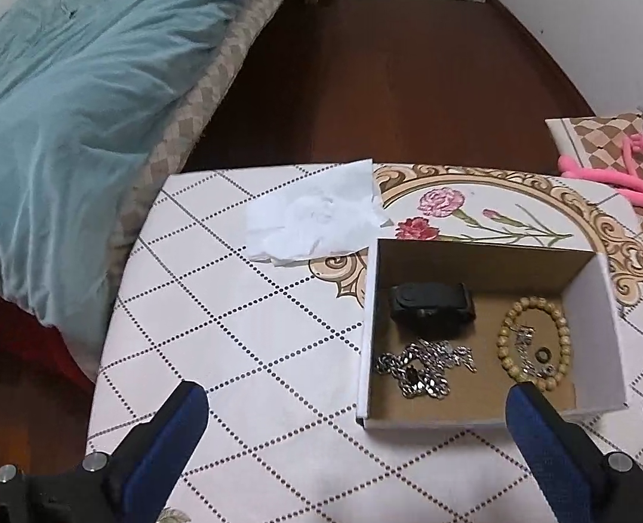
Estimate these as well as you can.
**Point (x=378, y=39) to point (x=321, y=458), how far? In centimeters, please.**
168.2 centimeters

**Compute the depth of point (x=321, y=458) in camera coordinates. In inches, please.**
9.4 inches

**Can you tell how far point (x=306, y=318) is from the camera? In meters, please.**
0.298 meters

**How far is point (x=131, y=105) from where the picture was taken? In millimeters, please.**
366 millimeters

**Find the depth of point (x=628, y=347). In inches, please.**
9.5 inches

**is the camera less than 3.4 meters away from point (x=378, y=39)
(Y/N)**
Y

